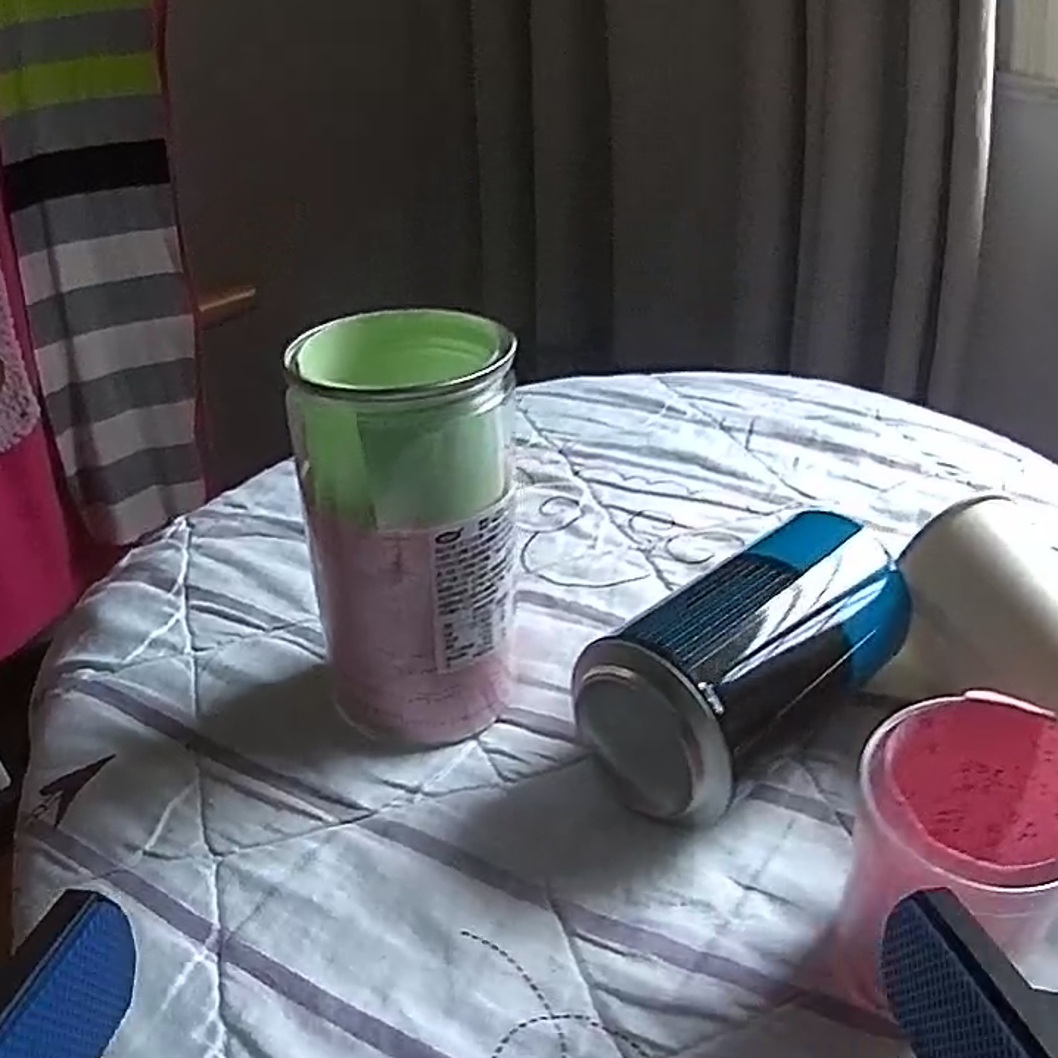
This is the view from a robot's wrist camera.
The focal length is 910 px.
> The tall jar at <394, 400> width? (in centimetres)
6.1 centimetres or so.
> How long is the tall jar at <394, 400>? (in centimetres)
Looks like 13.9 centimetres.
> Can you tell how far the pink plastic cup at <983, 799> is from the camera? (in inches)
It's 8.6 inches away.
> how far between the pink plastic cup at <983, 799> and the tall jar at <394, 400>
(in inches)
Estimated: 7.4 inches.
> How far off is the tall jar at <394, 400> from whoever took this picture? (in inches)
Looks like 8.9 inches.
